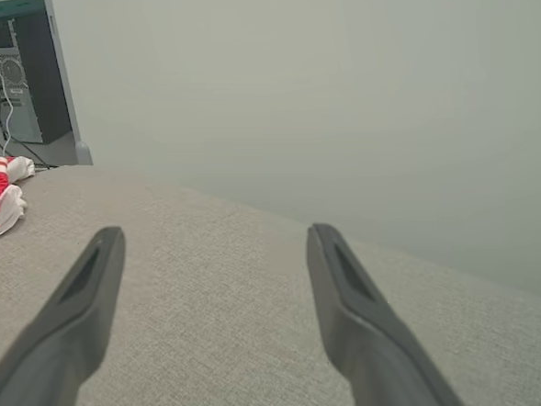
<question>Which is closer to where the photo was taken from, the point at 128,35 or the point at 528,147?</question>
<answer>The point at 528,147.</answer>
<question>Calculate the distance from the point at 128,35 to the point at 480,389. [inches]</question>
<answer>29.6in.</answer>
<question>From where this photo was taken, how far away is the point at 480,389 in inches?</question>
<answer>9.9in.</answer>
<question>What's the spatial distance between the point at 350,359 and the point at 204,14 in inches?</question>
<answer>27.2in.</answer>
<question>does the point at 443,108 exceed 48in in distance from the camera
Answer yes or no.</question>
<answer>No.</answer>
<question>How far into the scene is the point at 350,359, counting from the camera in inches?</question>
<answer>3.3in.</answer>
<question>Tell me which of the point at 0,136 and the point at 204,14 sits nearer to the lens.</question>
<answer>The point at 204,14.</answer>
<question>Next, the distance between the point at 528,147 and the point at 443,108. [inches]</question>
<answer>4.0in.</answer>
